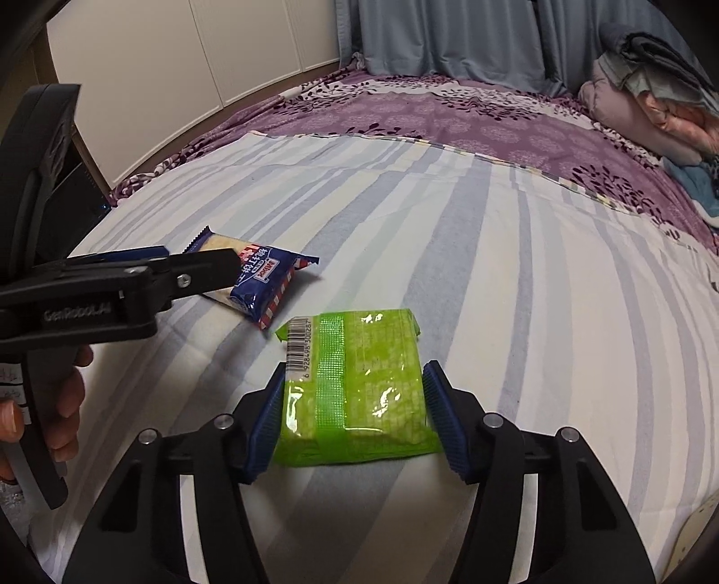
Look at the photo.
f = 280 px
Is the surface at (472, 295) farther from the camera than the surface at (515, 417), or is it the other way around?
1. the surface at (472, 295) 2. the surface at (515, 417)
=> 1
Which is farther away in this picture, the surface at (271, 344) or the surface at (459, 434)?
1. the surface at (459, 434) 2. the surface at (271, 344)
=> 2
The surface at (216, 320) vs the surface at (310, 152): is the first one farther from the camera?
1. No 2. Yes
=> 1
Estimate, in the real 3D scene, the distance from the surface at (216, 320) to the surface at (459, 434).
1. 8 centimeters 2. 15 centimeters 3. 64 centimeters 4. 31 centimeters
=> 2
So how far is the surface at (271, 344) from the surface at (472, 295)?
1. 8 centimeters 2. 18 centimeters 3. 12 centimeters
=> 3
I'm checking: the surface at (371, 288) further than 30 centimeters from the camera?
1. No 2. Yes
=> 1
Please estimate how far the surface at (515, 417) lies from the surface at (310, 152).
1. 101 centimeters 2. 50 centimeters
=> 2
